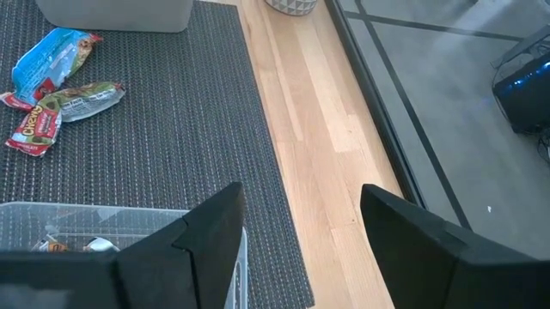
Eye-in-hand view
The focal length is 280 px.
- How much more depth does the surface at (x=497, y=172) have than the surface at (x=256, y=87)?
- approximately 1.35 meters
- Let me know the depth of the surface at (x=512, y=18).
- approximately 2.90 meters
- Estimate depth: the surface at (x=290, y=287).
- approximately 0.32 meters
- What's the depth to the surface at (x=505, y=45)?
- approximately 2.51 meters
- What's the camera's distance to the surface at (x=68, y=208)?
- approximately 0.23 meters
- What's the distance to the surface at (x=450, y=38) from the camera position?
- approximately 2.56 meters
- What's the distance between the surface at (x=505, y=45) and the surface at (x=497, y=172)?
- approximately 1.48 meters
